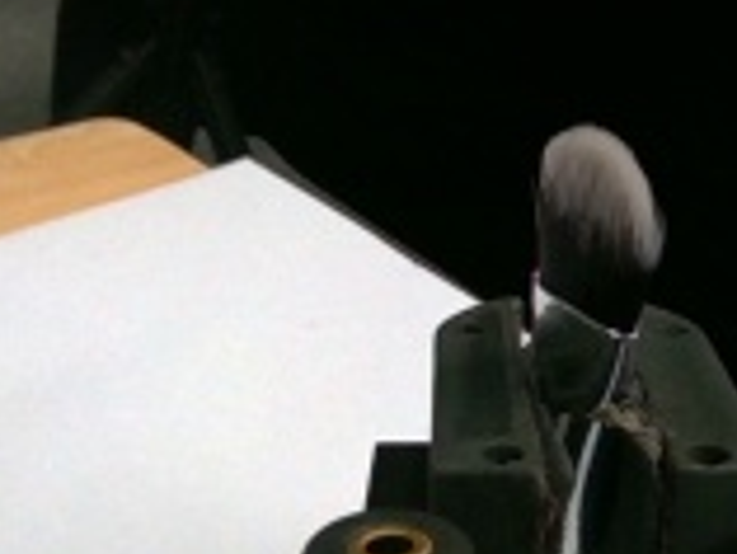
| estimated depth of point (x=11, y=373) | 41.4 cm. |
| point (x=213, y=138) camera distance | 160.2 cm. |
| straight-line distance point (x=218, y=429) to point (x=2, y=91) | 163.1 cm. |
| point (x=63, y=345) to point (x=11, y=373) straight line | 2.9 cm. |
